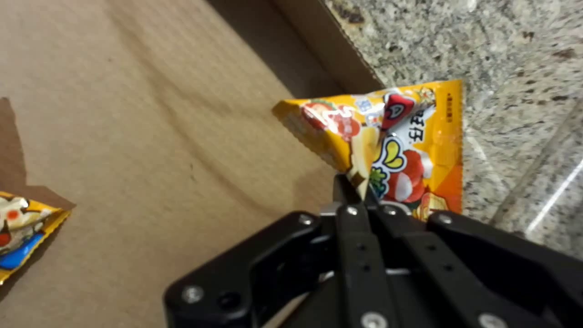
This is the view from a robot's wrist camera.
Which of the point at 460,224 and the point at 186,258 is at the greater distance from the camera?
The point at 186,258

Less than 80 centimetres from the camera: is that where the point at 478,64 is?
Yep

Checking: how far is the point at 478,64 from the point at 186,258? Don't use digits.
Thirty-one centimetres

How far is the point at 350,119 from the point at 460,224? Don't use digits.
Six centimetres

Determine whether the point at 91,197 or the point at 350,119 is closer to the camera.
The point at 350,119

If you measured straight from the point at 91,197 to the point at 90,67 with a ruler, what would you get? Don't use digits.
Eight centimetres

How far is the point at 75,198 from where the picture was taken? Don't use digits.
Twenty centimetres

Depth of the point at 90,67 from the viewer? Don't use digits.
Nineteen centimetres

